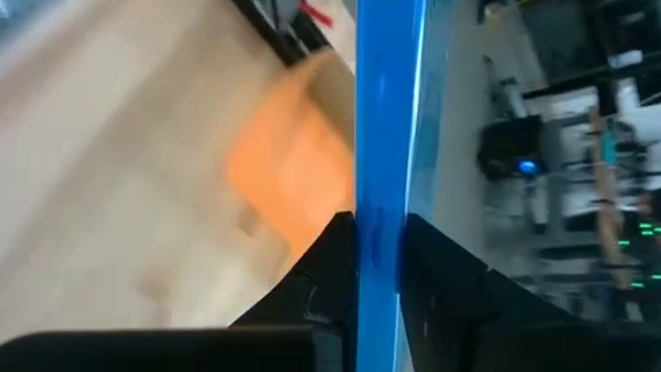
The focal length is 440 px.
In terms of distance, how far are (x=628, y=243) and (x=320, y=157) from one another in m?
3.277

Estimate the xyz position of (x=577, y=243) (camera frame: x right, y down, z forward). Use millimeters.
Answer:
(1700, 392, 3017)

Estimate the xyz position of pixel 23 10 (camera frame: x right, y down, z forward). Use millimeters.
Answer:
(-214, -123, 307)

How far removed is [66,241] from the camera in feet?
1.021

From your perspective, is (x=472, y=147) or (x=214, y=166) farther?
(x=472, y=147)

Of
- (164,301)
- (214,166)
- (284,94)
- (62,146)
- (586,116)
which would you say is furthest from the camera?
(586,116)

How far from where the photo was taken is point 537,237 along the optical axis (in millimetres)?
3167

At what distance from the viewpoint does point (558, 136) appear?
11.491 feet

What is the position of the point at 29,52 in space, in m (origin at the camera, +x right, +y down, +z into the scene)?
(-0.209, -0.093, 0.306)

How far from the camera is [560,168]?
336.6 cm

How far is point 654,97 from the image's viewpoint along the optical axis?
11.131 ft

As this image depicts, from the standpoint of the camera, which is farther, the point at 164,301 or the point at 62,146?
the point at 164,301

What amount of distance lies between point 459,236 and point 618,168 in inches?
58.84

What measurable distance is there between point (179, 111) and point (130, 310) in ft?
0.558

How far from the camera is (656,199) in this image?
305.1 centimetres

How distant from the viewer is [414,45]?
7.9 cm

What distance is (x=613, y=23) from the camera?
14.020 feet

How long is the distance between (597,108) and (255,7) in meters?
3.842

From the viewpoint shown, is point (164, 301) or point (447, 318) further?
point (164, 301)

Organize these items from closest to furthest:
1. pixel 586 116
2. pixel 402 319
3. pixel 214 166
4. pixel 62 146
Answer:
1. pixel 402 319
2. pixel 62 146
3. pixel 214 166
4. pixel 586 116

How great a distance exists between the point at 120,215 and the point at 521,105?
14.258 ft

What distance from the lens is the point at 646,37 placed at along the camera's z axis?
13.662 feet

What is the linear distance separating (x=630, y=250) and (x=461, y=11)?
7.474ft
